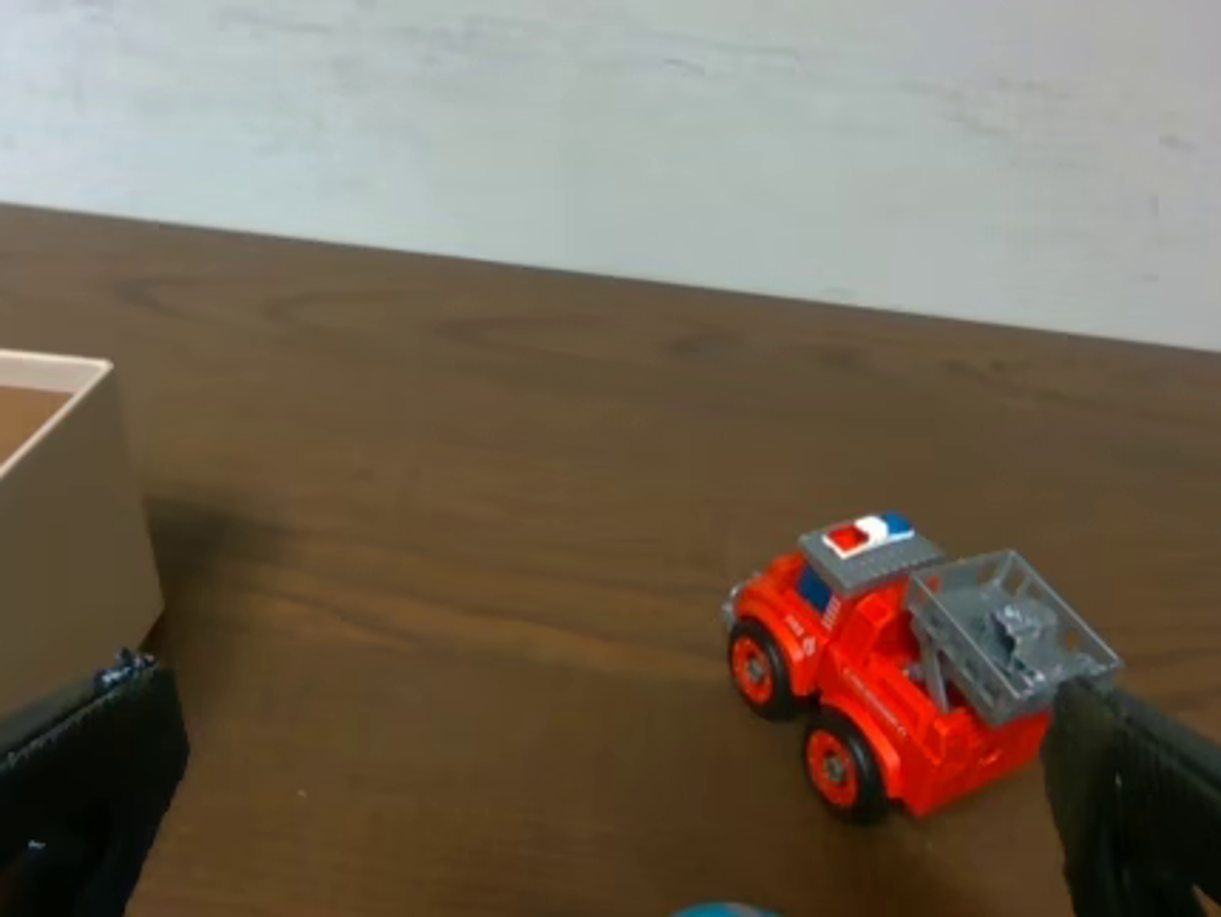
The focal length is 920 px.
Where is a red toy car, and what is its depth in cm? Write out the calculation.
Pixel: (932, 645)
Endpoints: (816, 531), (1004, 773)
Apparent size = sqrt((1004 - 816)**2 + (773 - 531)**2) = 306 px
Physical size ~ 8.5 cm
Depth = focal length * physical size / apparent size = 920 * 8.5 / 306 = 25.6 cm
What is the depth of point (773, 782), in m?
0.290
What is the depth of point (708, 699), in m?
0.316
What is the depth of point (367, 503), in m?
0.391
